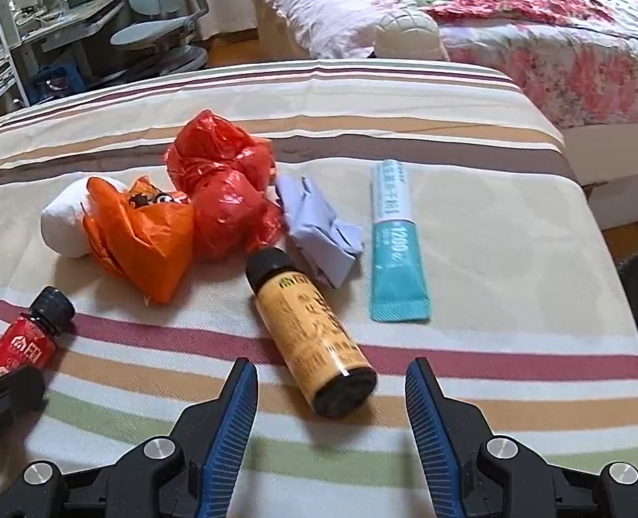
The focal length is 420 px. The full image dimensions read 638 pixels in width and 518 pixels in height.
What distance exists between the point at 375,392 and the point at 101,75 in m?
2.963

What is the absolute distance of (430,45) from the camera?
48.4cm

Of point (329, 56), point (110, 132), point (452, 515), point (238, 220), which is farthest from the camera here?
point (329, 56)

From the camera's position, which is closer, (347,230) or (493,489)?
(493,489)

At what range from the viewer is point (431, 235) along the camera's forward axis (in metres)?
0.194

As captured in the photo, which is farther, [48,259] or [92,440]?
[48,259]

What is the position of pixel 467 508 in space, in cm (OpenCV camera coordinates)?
(2.6, 4.5, 6.2)

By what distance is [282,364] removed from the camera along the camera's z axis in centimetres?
15.2

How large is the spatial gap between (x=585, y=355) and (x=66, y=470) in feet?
0.681

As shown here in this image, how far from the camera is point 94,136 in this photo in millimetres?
325

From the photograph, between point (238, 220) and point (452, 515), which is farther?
point (238, 220)

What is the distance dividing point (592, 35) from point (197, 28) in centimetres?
250.7

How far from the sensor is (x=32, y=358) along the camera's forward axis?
14.2 centimetres

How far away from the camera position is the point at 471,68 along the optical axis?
0.355m

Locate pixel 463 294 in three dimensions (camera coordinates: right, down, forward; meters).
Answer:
(0.060, 0.015, 0.168)

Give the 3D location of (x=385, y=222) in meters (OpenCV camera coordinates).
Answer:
(0.030, -0.017, 0.191)

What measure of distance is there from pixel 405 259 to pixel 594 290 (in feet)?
0.299

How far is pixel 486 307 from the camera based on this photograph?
0.163 meters

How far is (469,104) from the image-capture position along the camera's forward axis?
29.3 centimetres

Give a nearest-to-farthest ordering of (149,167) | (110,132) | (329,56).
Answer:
1. (149,167)
2. (110,132)
3. (329,56)

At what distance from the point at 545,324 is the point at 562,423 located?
0.146ft

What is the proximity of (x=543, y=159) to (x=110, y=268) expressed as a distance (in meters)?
0.255

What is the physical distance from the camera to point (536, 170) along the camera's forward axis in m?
0.227
